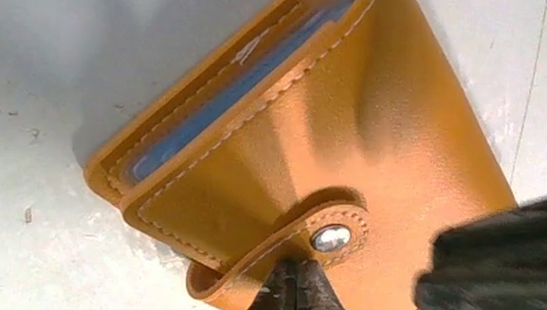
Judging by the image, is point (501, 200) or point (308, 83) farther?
point (501, 200)

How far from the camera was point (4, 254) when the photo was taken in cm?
13.0

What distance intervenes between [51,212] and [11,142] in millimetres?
19

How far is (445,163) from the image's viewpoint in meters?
0.146

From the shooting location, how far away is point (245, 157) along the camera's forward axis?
12.0cm

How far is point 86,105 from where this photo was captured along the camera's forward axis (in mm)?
118

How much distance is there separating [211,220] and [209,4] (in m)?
0.044

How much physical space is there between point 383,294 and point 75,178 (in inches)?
3.55

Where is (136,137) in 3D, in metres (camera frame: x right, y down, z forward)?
(-0.028, -0.003, 0.122)

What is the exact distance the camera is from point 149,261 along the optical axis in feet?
0.485

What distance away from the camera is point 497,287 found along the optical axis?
0.102m

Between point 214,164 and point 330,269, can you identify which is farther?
point 330,269

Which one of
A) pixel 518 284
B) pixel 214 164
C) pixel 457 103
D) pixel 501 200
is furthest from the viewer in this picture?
pixel 501 200

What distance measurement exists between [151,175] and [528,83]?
0.112 m

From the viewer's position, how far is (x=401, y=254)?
0.159m

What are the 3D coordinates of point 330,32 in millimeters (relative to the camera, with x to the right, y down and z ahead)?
(11, -23, 113)

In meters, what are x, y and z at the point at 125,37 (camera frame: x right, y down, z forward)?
(-0.028, -0.022, 0.113)

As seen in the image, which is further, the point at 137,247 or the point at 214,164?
the point at 137,247

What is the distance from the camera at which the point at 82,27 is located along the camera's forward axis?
109 mm

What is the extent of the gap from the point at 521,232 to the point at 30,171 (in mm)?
97

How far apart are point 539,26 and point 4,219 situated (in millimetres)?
139

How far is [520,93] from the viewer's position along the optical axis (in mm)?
168

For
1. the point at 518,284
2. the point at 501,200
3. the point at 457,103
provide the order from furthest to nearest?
the point at 501,200
the point at 457,103
the point at 518,284
